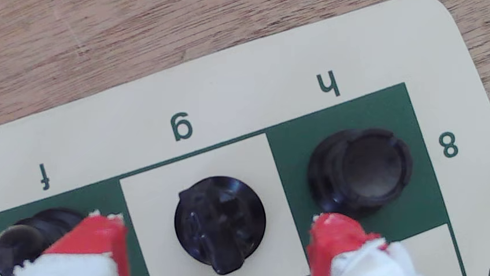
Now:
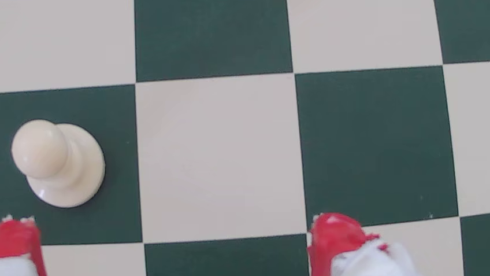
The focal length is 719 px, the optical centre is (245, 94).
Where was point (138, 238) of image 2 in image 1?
out of view
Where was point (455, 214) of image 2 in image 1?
out of view
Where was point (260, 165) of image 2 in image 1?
out of view
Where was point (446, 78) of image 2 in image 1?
out of view
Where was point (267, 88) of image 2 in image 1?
out of view
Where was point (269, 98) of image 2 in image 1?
out of view
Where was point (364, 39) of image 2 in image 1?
out of view
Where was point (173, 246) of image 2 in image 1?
out of view
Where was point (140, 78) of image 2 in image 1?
out of view
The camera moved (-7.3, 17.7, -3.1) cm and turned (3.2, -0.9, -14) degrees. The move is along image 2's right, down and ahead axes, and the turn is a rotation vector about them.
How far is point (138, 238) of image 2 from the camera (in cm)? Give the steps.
Same point in image 1: out of view, so can't triangulate
Depth by eye ~ 16.2 cm
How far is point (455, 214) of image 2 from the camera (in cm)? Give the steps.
Same point in image 1: out of view, so can't triangulate
Depth by eye ~ 16.5 cm
